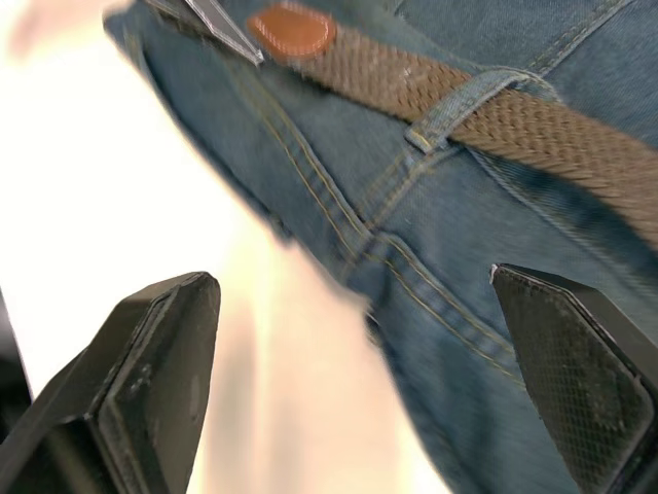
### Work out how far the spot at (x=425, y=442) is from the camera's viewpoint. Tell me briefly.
14.9 cm or so.

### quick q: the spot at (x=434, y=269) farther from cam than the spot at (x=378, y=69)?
no

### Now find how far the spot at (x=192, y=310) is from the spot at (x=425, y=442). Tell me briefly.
Around 11.1 cm, point to point.

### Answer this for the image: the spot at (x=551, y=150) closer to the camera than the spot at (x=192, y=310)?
no

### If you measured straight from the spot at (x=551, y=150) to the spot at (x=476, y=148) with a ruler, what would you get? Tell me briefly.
About 2.6 cm.

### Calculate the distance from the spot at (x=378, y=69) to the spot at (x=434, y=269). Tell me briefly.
It's about 8.6 cm.

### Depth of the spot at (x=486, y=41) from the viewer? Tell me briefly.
It's roughly 17.3 cm from the lens.

